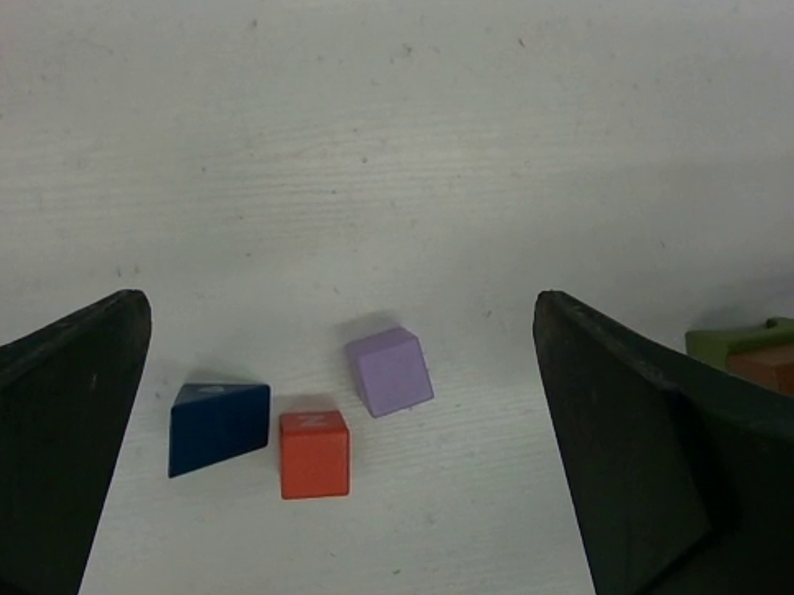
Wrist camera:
<question>If someone behind the camera can't find the lilac cube at (x=388, y=370), should I say check to the right or left of the dark blue wedge?</question>
<answer>Right.</answer>
<question>Switching this landscape shot to portrait by rotating it 90 degrees to the right, is the dark blue wedge below or above the lilac cube at (x=388, y=370)?</question>
<answer>Above.</answer>
